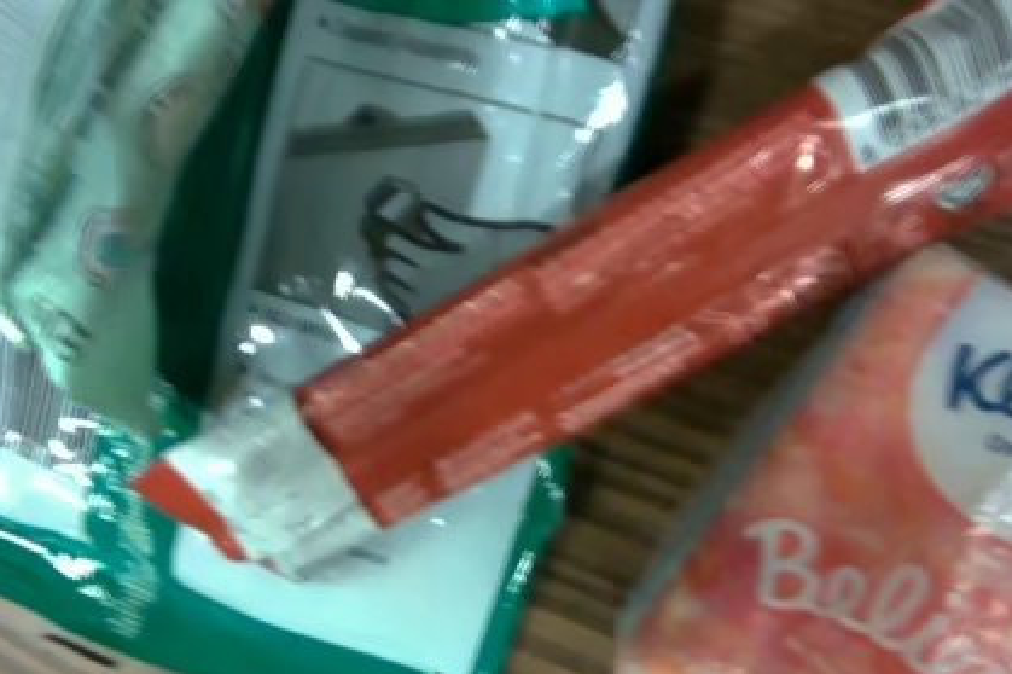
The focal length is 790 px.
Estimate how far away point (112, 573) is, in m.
0.158
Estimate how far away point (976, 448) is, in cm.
9.5
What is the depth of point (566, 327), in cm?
11.1
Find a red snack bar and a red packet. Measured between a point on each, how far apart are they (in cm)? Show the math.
Red snack bar: pixel (998, 93), depth ≈ 9.7 cm
Red packet: pixel (945, 564), depth ≈ 9.7 cm
Offset in the image plane ≈ 5.9 cm
Depth offset = 9.7 − 9.7 = 0.0 cm
Total distance = √(offset in the image plane² + depth offset²) = √(5.9² + 0.0²) = 5.9 cm
